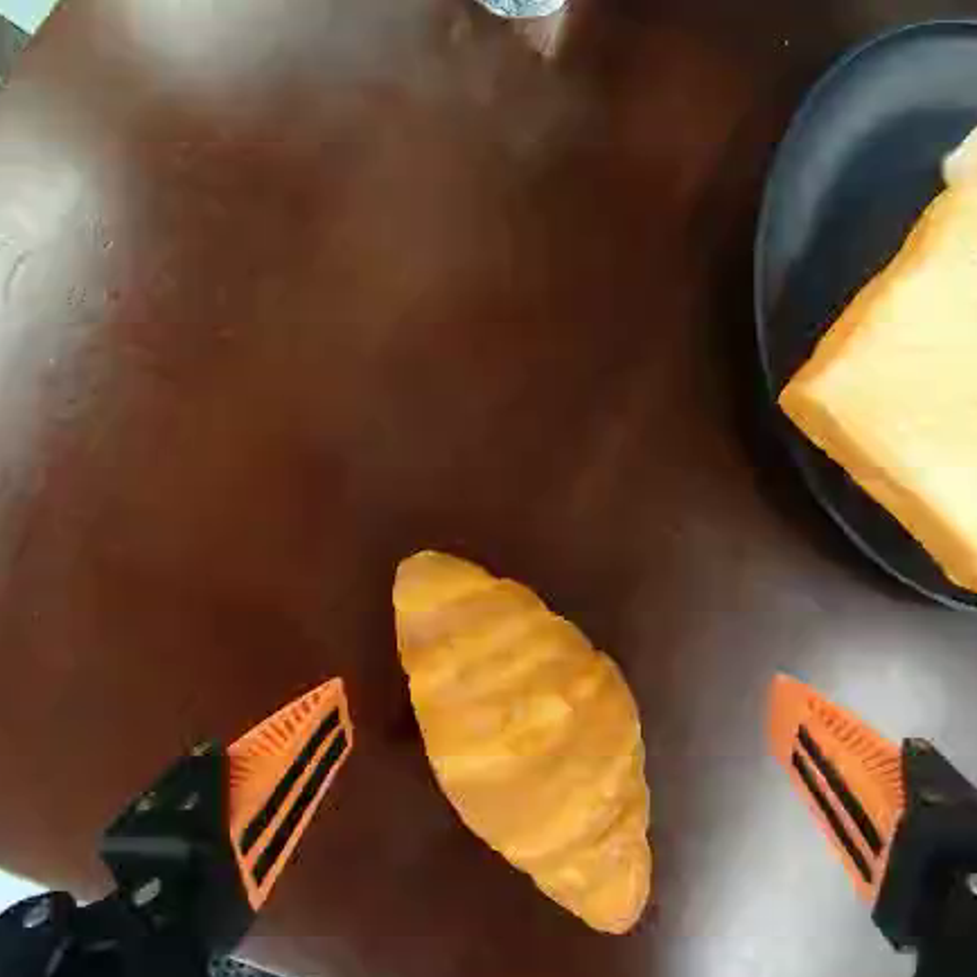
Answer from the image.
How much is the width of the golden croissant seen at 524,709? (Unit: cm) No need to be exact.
7 centimeters
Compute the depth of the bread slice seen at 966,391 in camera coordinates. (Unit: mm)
190 millimeters
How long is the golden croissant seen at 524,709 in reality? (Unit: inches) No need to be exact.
5 inches
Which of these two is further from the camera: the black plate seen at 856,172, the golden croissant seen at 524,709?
the black plate
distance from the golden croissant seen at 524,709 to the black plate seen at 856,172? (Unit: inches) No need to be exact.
10 inches
